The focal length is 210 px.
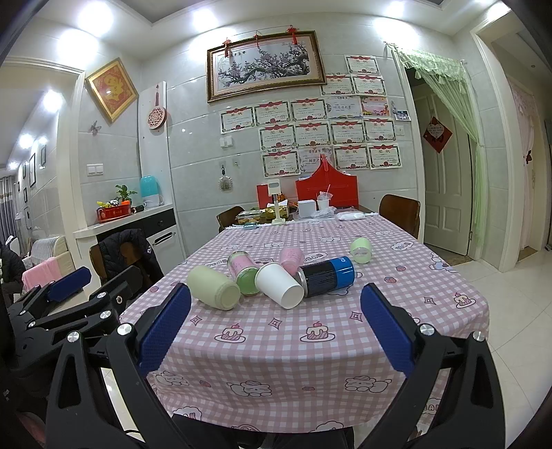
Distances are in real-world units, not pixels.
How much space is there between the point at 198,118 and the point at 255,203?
2.926ft

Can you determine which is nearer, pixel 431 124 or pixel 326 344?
pixel 326 344

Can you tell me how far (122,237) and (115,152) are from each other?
2.907 ft

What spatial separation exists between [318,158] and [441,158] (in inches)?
63.33

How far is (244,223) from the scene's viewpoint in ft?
4.062

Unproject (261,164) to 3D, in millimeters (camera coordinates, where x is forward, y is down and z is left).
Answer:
(1594, -461, 104)

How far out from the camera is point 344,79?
53.05 inches

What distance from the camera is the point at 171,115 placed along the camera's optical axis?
157.6cm

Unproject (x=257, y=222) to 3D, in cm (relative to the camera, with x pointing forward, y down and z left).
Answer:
(124.0, -1.6, 10.0)

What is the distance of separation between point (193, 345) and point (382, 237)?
68.3 centimetres

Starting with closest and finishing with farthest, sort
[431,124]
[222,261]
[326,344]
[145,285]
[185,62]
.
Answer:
[326,344], [222,261], [145,285], [185,62], [431,124]

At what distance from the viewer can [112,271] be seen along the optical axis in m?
0.873

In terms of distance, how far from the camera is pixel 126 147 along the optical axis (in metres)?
1.481

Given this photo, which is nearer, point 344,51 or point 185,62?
point 344,51

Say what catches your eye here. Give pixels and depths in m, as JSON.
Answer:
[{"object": "small light green cup", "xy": [361, 250], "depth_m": 0.524}, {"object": "black-and-blue cup", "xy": [326, 276], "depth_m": 0.402}, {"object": "pink-and-green cup", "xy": [244, 272], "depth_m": 0.441}, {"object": "white paper cup", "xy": [279, 285], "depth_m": 0.390}, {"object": "pink cup", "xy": [292, 256], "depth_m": 0.515}, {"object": "pale green cup", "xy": [213, 287], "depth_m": 0.387}]

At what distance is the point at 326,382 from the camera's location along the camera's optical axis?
273 millimetres

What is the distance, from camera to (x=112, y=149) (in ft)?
4.281

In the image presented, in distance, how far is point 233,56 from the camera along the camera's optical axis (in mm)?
1378
